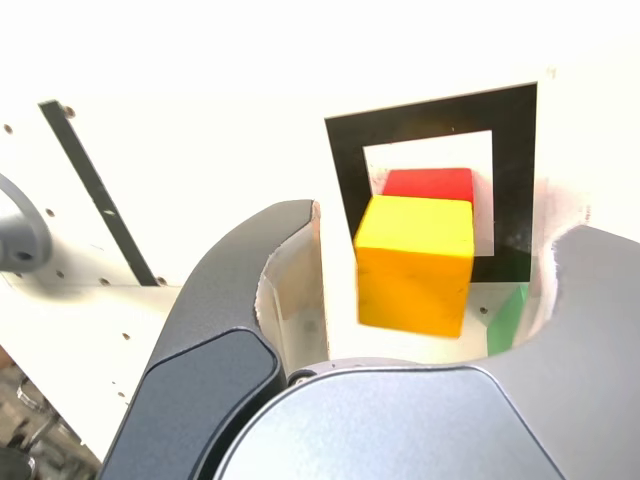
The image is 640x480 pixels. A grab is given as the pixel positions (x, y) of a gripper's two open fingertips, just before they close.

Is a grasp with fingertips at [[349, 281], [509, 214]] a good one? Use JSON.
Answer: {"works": true}

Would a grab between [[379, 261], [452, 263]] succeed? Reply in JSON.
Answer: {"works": false, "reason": "too_narrow"}

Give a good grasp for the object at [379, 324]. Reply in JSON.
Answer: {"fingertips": [[345, 242], [495, 255]]}

